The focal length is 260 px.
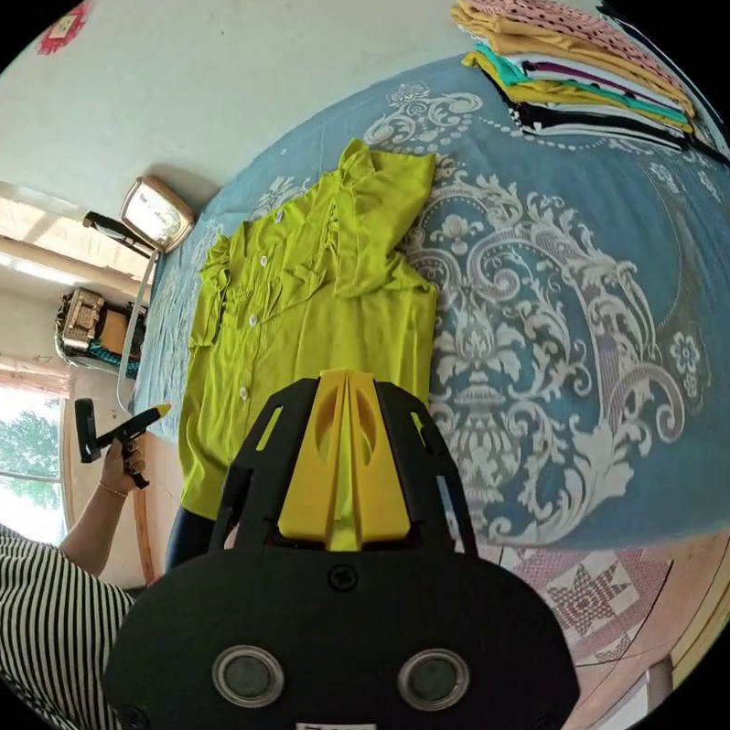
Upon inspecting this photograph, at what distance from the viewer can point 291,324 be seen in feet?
1.553

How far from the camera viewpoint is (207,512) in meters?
0.468

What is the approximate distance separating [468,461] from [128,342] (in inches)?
73.85

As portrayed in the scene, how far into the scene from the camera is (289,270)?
0.511m

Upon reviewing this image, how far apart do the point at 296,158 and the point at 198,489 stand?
3.318 feet

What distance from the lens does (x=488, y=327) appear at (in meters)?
0.291

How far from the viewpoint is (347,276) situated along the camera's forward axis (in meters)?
0.386

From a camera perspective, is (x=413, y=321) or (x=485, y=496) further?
(x=413, y=321)

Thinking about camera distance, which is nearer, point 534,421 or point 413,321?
point 534,421

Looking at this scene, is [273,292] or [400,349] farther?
[273,292]

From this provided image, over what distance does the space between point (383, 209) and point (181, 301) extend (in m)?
1.030

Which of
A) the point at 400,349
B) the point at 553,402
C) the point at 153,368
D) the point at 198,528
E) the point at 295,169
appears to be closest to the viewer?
the point at 553,402

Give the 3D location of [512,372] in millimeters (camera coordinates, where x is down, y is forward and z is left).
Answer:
(7, 266, -168)

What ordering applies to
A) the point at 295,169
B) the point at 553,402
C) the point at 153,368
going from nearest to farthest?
the point at 553,402, the point at 295,169, the point at 153,368

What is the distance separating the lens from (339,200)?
41.8 centimetres

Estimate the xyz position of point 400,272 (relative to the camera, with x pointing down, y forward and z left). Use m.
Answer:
(-0.131, 0.349, -0.051)

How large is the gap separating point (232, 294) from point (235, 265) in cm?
10.8

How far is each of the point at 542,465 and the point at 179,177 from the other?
1.803 meters

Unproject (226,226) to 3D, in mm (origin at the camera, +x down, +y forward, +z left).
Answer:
(-558, 842, 534)

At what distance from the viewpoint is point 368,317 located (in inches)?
14.12

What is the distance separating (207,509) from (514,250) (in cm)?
77.3

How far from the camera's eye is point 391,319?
34.0 cm

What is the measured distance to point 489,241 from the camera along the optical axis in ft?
1.021
